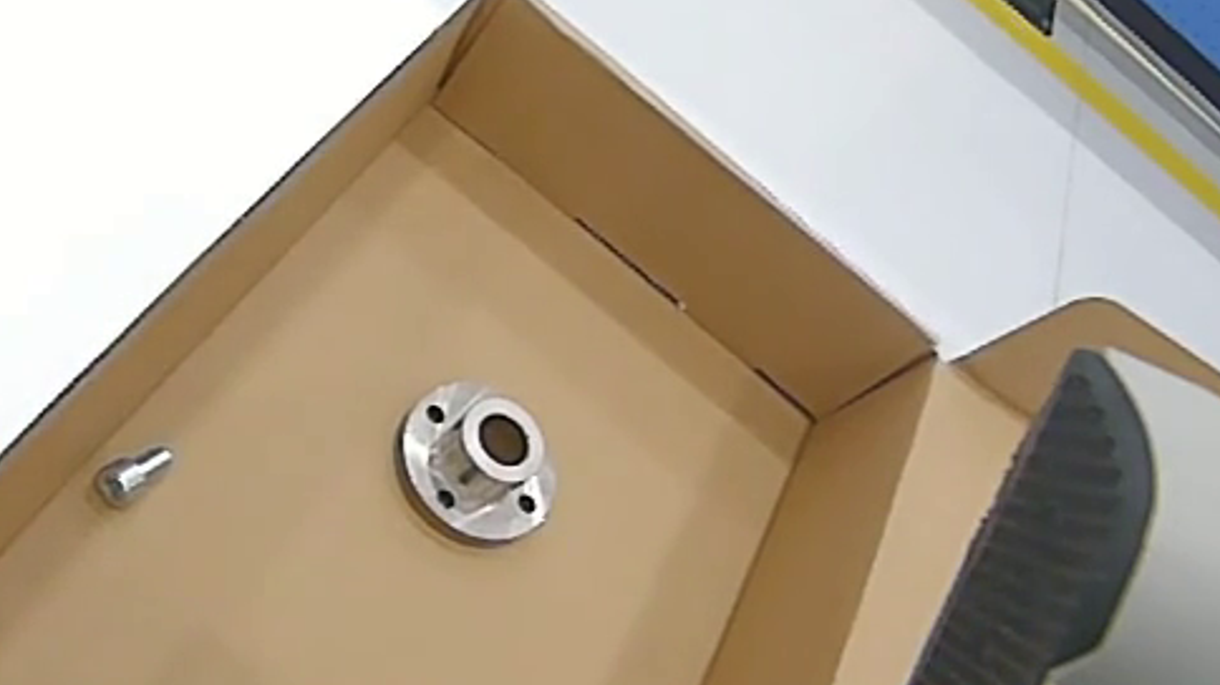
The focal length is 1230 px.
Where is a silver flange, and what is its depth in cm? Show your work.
Location: (472, 441)
Edges: (454, 387), (495, 548)
Size in the image = √((495 - 454)² + (548 - 387)²) = 166 px
Real size ≈ 5.2 cm
Distance from the camera = focal length · real size / size in the image = 1230 · 5.2 / 166 = 38.5 cm
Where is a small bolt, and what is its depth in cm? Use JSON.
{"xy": [127, 482], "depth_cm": 33.3}
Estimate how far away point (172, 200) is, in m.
0.384
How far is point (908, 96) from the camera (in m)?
1.581
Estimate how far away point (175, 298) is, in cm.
30.7
